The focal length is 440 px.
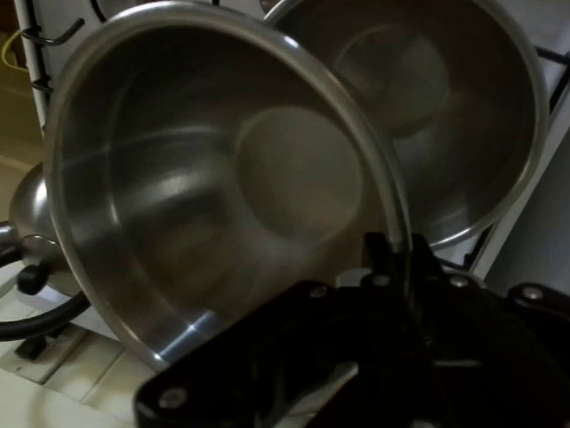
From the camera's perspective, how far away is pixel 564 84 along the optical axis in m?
0.38

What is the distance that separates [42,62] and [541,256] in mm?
645

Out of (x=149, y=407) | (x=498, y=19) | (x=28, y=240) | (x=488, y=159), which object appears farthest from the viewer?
(x=28, y=240)

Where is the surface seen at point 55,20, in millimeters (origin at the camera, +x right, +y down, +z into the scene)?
(-260, -220, 523)

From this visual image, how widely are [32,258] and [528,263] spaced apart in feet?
1.87

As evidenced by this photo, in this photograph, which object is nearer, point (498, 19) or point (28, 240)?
point (498, 19)

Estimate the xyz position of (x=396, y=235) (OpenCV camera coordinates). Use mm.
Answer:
(39, 8, 152)

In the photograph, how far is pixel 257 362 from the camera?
0.10m

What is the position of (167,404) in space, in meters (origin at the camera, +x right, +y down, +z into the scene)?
(-0.021, 0.035, 0.083)

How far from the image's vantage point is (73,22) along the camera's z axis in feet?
1.70

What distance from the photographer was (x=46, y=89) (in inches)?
22.43

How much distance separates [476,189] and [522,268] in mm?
246

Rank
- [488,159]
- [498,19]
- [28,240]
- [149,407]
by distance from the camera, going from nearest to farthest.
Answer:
[149,407] → [498,19] → [488,159] → [28,240]

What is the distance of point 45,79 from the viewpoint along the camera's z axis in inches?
22.42

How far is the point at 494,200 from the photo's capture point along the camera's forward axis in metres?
0.34

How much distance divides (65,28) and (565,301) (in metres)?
0.57

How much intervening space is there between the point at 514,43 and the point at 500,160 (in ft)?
0.34

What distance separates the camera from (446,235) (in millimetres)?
363

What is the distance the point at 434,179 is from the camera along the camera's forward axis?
371mm

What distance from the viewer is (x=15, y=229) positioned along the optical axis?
0.51 metres

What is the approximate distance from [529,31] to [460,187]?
0.496 feet

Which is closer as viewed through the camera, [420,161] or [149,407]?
[149,407]
